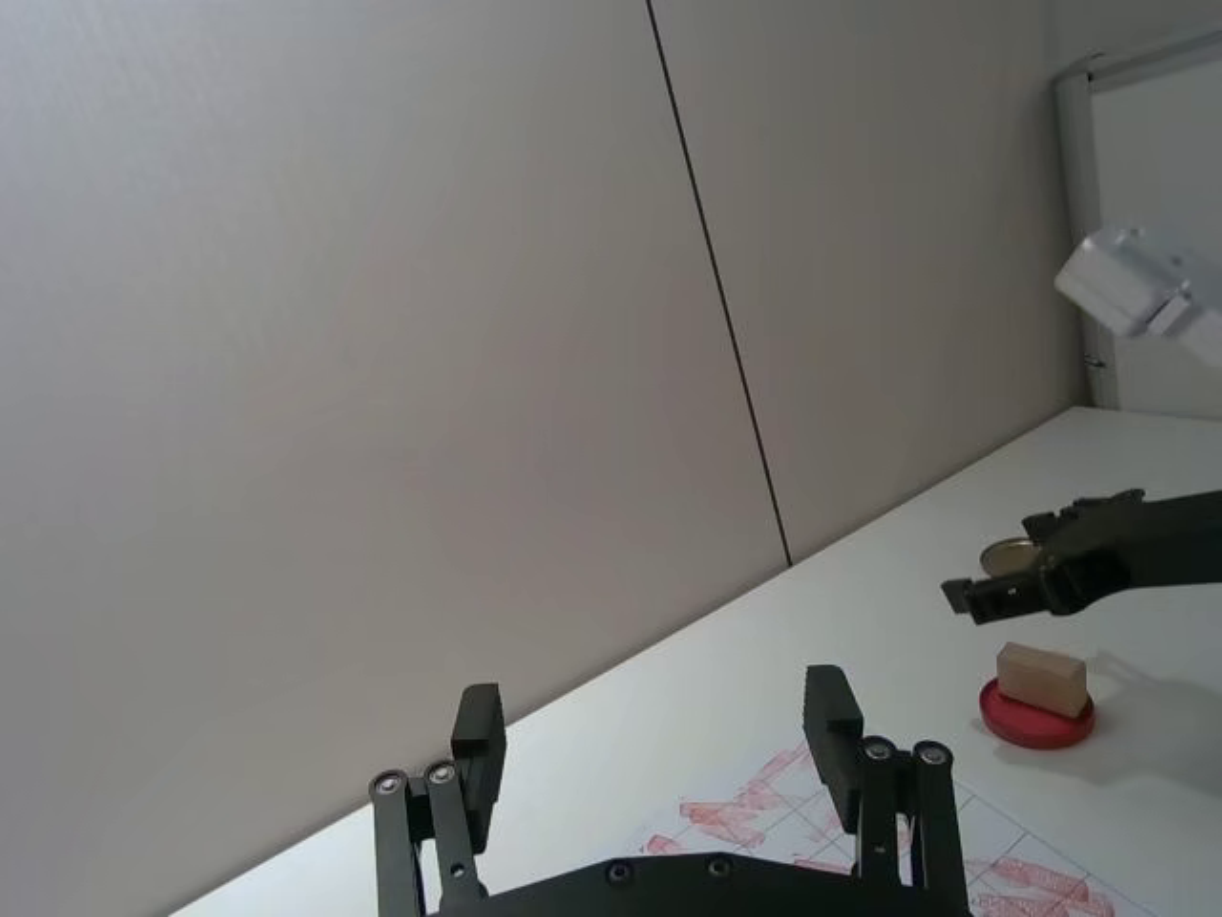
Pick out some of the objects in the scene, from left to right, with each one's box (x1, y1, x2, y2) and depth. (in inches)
white paper sheet: [622, 741, 1153, 917], 17.8 in
red round lid: [980, 678, 1094, 751], 17.6 in
wooden block: [997, 642, 1088, 718], 17.2 in

